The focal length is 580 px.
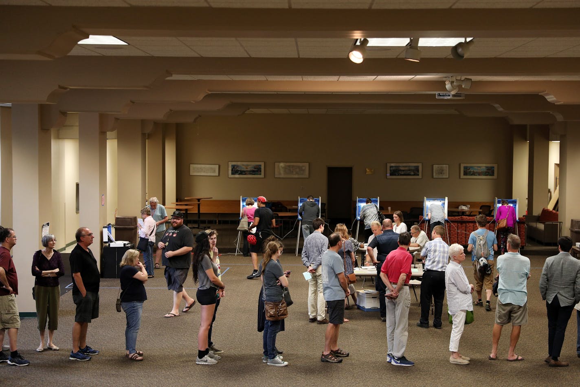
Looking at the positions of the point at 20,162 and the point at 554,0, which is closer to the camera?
the point at 554,0

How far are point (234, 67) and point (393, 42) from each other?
247 cm

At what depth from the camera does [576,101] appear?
10.7 m

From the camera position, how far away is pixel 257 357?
23.5 feet

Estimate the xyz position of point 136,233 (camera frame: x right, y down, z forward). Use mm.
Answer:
(-3768, 988, 14250)

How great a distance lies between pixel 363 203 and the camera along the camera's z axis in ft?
57.9

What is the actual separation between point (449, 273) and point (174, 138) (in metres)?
15.4

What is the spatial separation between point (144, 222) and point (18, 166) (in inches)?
125

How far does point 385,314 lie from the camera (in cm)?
887

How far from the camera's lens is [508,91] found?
11305mm

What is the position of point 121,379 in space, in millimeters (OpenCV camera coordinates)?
(-1846, 2036, 6387)

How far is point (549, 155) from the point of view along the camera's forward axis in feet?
67.9

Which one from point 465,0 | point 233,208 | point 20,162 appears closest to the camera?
point 465,0

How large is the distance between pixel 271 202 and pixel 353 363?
14018mm

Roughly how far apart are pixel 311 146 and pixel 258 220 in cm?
989

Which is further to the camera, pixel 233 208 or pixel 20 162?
pixel 233 208

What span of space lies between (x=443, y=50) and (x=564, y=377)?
14.7 feet

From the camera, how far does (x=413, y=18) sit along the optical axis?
587 cm

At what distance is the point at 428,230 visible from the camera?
1633cm

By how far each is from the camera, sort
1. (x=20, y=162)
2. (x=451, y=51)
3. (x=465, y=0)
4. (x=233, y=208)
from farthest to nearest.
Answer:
(x=233, y=208) > (x=20, y=162) > (x=451, y=51) > (x=465, y=0)

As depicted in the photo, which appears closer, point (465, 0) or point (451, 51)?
point (465, 0)

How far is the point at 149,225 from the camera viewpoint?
462 inches

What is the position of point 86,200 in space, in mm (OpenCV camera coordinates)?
(-4144, 141, 11820)
